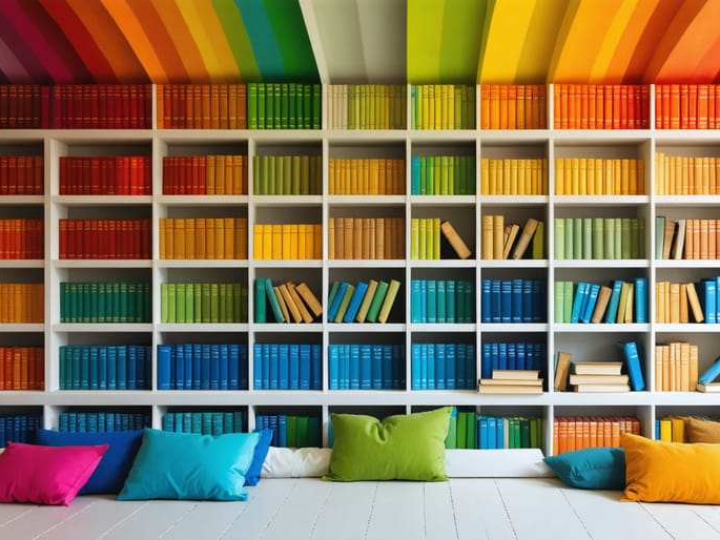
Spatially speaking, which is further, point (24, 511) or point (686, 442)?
point (686, 442)

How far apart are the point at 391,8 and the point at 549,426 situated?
2.75 metres

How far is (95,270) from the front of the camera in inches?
210

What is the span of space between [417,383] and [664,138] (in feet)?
7.30

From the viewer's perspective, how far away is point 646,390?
484 cm

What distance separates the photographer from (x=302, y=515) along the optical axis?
3756mm

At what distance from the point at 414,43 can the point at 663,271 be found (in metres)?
2.27

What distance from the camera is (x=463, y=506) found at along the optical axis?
12.7 feet

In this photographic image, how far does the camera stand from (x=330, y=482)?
173 inches

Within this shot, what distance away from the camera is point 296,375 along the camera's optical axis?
498cm

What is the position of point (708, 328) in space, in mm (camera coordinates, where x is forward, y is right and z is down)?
(4768, 2217, 371)

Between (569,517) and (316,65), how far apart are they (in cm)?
295

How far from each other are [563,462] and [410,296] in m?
1.39

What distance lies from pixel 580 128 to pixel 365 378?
83.3 inches

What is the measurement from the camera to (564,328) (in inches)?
189

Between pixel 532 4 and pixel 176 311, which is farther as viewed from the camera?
pixel 176 311

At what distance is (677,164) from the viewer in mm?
4841

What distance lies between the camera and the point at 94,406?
16.7 ft

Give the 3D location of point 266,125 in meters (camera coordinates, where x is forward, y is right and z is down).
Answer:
(4.95, -0.60, -0.92)

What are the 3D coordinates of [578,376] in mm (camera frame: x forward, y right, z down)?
(4823, 1392, 680)
